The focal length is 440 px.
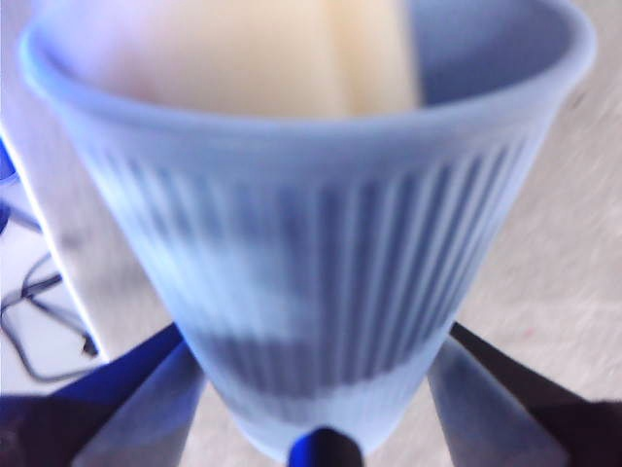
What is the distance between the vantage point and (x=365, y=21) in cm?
12.4

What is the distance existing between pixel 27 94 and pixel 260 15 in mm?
75

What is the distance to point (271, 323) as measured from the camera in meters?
0.072

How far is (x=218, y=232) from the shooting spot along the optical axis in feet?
0.202

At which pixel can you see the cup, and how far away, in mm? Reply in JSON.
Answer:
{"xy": [322, 283], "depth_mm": 67}

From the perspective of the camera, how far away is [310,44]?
13.3cm

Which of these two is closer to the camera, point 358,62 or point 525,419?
point 525,419

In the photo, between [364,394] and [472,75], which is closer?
[364,394]

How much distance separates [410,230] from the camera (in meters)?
0.063

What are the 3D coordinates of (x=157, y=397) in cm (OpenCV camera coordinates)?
(-2.9, 3.0, 8.0)

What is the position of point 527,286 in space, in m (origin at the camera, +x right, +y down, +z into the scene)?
(0.138, 0.036, 0.292)

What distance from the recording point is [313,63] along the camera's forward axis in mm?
133

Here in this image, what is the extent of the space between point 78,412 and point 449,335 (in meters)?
0.075

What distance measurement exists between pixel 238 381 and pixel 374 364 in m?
0.027

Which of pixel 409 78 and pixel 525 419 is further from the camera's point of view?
pixel 409 78

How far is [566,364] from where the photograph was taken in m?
0.365

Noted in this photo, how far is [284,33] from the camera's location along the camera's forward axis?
134 millimetres

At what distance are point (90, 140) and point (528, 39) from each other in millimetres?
94
